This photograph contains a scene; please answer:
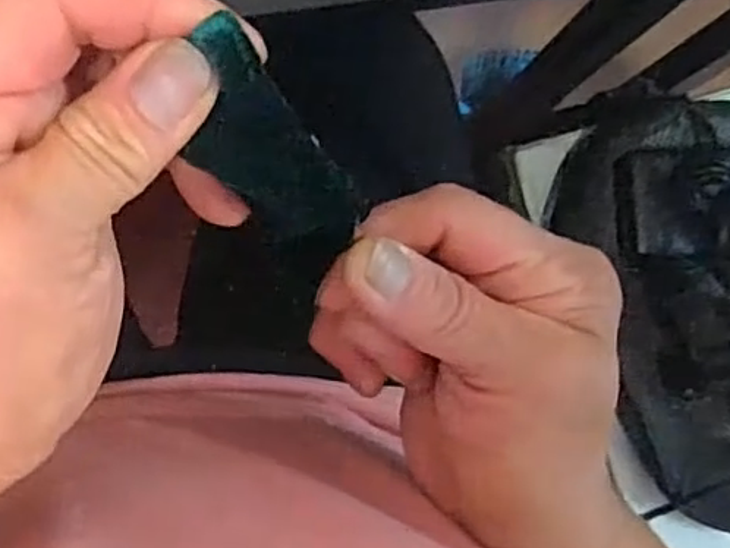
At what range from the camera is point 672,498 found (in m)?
0.568

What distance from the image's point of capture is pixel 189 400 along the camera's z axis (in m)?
0.358

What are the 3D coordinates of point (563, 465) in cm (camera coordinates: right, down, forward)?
(5.4, 5.4, 24.5)

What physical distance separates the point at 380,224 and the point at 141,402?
6.35 inches

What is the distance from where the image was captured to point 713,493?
0.565 metres

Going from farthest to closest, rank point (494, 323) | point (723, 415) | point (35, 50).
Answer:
point (723, 415) → point (494, 323) → point (35, 50)

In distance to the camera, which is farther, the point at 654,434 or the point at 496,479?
the point at 654,434

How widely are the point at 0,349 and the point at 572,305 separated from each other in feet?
0.512

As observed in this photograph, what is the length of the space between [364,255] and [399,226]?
2.0 centimetres

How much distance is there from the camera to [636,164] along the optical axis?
1.905ft

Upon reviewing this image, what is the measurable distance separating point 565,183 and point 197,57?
45.3 cm

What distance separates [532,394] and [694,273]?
361 millimetres

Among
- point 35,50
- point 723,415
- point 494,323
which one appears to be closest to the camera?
point 35,50

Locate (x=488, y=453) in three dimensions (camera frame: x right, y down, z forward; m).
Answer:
(0.034, 0.051, 0.245)

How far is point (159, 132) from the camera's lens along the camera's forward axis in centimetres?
17.4

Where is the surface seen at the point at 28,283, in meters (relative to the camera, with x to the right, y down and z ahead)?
(-0.066, 0.002, 0.154)

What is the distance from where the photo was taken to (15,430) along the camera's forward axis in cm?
17.5

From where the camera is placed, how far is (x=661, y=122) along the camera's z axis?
58.8 cm

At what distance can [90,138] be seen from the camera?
16.8 cm

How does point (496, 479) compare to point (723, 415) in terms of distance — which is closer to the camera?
point (496, 479)

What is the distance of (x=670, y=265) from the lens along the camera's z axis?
0.567 metres

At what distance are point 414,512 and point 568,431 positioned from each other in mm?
60

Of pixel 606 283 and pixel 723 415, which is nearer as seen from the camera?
pixel 606 283
